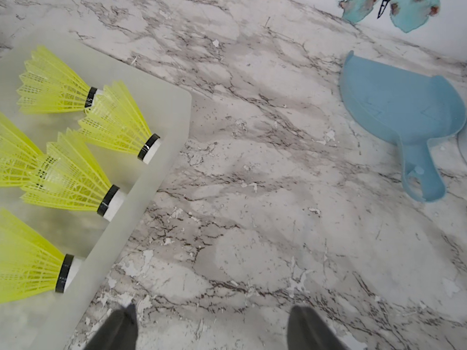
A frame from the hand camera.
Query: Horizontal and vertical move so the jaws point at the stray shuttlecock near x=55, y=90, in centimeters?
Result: 13.7 centimeters left and 0.9 centimeters up
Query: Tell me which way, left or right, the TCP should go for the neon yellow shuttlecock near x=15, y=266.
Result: left
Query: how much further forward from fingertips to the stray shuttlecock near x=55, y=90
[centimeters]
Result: 21.0 centimeters
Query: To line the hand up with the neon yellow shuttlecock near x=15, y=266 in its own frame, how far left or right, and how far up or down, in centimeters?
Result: 12.5 centimeters left and 6.5 centimeters down
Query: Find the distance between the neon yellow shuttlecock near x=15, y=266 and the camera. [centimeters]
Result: 20.3 centimeters
